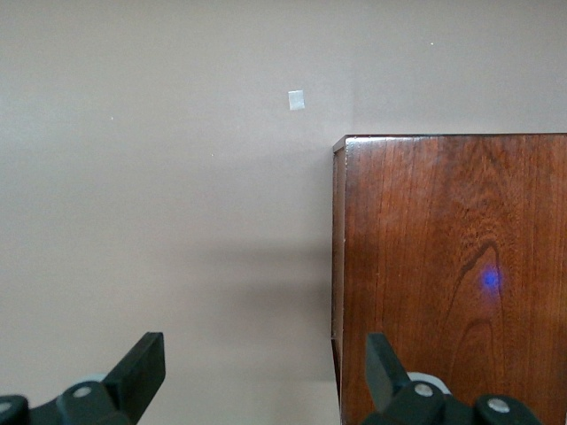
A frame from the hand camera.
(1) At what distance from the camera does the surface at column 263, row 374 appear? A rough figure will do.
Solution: around 626 mm
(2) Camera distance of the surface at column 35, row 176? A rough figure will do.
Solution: around 598 mm
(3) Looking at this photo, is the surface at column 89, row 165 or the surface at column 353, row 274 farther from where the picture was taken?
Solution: the surface at column 89, row 165
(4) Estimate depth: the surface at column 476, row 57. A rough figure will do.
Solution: around 531 mm
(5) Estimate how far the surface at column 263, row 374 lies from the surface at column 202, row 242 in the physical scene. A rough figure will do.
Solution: around 267 mm
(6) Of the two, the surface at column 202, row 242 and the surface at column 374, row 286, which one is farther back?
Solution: the surface at column 202, row 242
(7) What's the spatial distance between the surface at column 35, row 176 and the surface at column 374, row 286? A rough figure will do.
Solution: around 599 mm
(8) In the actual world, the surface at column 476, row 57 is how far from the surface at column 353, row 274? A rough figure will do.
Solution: around 414 mm
